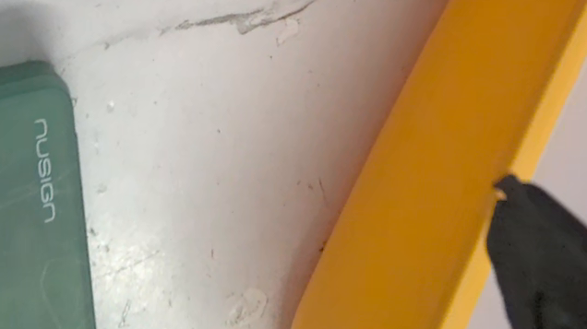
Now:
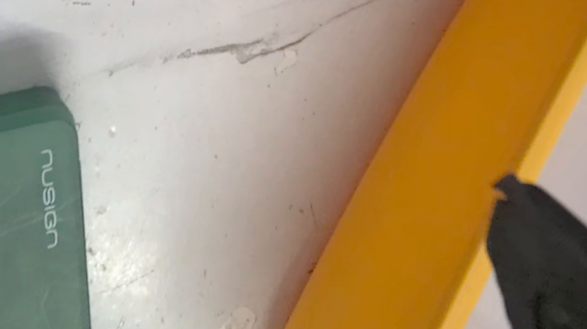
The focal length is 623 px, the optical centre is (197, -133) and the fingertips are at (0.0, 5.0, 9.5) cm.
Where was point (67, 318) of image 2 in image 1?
[68, 295]
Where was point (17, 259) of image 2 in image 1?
[13, 234]
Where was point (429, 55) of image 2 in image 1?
[434, 26]
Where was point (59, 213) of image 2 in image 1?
[56, 185]
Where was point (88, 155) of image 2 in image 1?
[85, 131]
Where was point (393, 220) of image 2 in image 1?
[402, 193]
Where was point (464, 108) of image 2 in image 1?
[471, 74]
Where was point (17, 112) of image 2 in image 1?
[9, 83]
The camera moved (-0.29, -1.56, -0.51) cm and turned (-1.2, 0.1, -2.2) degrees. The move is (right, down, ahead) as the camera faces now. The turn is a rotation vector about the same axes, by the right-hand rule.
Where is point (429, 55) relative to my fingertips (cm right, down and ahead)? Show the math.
Same point in image 1: (434, 26)
Lens distortion: small
Without the rotation = (434, 26) rotated by (1.2, -0.1, 2.2) degrees = (426, 21)
Shift in y = 21 − 55 = -34 px
Pixels from centre = 21 − (-133) = 154 px
Depth = (focal length × move down − pixels from centre × move ahead) / shift = (623 × (-1.56) − 154 × (-0.51)) / (-34) = (-971.88 − (-78.54)) / (-34) = -893.34 / (-34) = 26.3 cm
Right of the camera ≈ 9.8 cm
Down from the camera ≈ 7.5 cm
From the fingertips = (right, down, depth) − fingertips = (9.8, 7.5, 26.3) − (0.0, 5.0, 9.5) = (9.8, 2.5, 16.8) cm
If I closed now, would that point be between the fingertips? no
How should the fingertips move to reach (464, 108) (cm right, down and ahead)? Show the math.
Same point in image 1: (471, 74)
Lens distortion: small
Without the rotation = (471, 74) rotated by (1.2, -0.1, 2.2) degrees = (460, 70)
Shift in y = 70 − 108 = -38 px
Pixels from centre = 70 − (-133) = 203 px
Depth = (focal length × move down − pixels from centre × move ahead) / shift = (623 × (-1.56) − 203 × (-0.51)) / (-38) = (-971.88 − (-103.53)) / (-38) = -868.35 / (-38) = 22.9 cm
Right of the camera ≈ 9.8 cm
Down from the camera ≈ 8.3 cm
From the fingertips = (right, down, depth) − fingertips = (9.8, 8.3, 22.9) − (0.0, 5.0, 9.5) = (9.8, 3.3, 13.4) cm
If I closed now, would that point be between the fingertips? no
